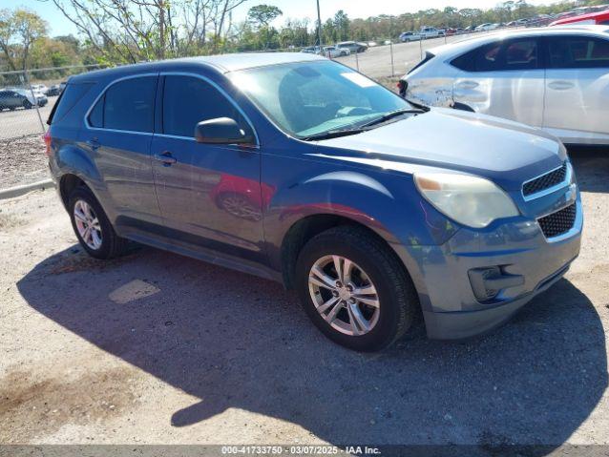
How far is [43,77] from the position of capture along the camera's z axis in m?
27.0

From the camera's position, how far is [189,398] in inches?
128

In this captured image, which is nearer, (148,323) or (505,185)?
(505,185)

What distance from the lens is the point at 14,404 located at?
3.41 meters

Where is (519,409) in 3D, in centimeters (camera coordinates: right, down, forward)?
(109, 92, 283)

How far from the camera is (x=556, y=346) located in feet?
10.8

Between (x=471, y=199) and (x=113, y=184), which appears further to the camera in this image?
(x=113, y=184)

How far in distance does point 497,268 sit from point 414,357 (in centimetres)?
79

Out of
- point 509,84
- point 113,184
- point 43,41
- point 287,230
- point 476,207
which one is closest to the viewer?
point 476,207

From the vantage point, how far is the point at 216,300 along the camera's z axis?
4.46 m

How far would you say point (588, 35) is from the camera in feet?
21.0

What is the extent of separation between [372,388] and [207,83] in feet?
7.99

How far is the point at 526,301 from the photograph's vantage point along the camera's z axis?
3.12 metres

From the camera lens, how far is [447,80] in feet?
23.9

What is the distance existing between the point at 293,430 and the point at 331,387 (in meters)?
0.40

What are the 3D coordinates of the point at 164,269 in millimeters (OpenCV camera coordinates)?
(-1310, 385, 5235)

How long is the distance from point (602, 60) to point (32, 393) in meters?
6.59

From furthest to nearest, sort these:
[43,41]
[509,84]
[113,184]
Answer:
[43,41] > [509,84] > [113,184]

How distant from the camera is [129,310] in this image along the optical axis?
4458mm

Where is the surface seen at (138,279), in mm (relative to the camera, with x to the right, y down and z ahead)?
(-1506, 460, 5079)

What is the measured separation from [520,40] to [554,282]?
4573 mm

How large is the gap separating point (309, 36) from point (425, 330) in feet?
141

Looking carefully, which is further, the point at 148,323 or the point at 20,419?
the point at 148,323
